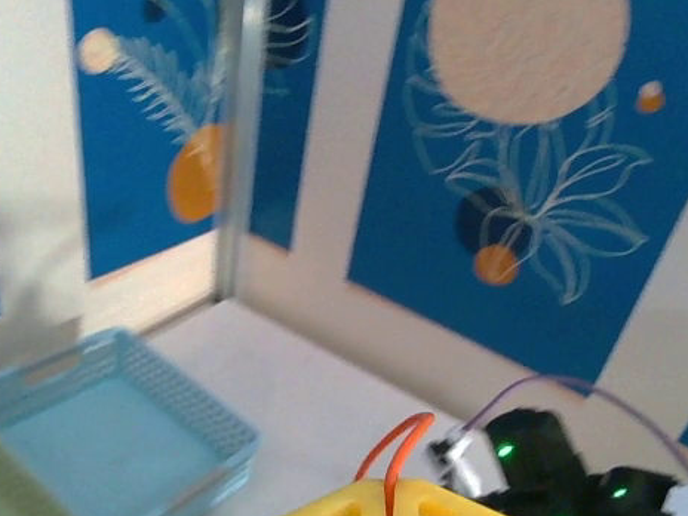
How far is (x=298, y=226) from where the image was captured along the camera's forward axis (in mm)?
980

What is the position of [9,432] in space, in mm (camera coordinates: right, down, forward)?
(-415, 217, 735)

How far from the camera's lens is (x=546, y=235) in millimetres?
754

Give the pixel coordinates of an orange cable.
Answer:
(401, 458)

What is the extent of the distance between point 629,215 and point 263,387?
0.568 meters

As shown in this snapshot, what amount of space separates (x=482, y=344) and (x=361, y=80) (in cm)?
42.1

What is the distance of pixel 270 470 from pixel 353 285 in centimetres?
32.9

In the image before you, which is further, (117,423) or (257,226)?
(257,226)

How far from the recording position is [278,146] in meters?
0.950

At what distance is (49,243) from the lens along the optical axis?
2.502 ft

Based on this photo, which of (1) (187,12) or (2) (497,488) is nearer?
(2) (497,488)

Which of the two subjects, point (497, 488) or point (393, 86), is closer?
point (497, 488)

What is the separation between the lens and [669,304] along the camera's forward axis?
694 mm

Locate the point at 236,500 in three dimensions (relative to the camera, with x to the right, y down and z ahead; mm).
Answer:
(-132, 297, 705)

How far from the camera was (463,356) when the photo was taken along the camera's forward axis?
88.2 cm

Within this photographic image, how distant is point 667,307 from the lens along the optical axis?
2.283 ft

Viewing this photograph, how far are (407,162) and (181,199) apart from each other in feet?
1.178

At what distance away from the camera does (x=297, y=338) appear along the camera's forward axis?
3.320ft
